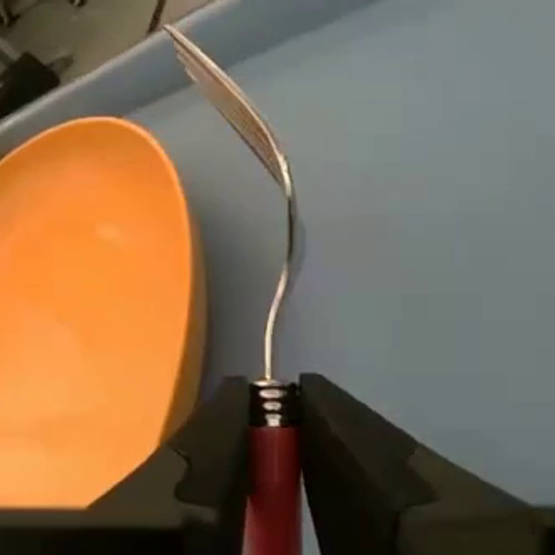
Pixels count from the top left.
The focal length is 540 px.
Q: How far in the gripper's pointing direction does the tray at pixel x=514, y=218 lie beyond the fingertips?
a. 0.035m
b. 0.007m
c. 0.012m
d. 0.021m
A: a
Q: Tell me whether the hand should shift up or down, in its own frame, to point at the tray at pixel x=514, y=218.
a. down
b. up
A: b
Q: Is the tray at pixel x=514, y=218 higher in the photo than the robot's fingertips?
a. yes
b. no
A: a
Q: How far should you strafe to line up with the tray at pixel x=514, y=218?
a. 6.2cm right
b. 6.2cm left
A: a
